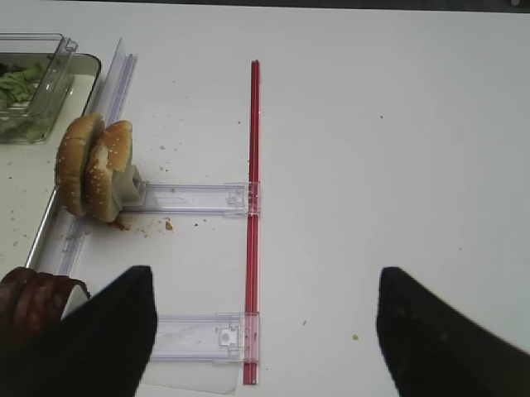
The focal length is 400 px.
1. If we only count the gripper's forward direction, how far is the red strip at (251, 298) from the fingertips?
7.4 inches
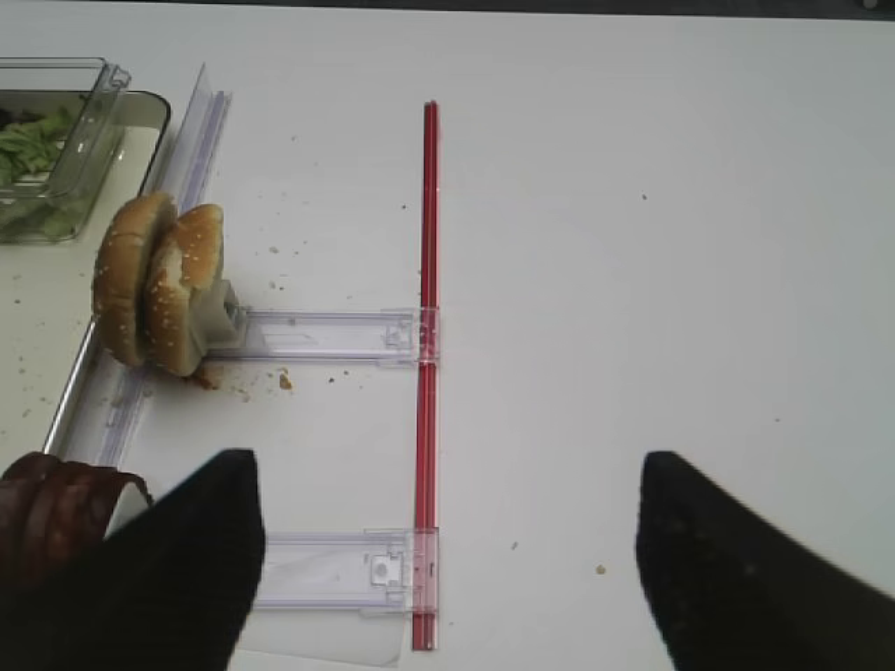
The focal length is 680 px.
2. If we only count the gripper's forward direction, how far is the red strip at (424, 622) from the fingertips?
5.5 inches
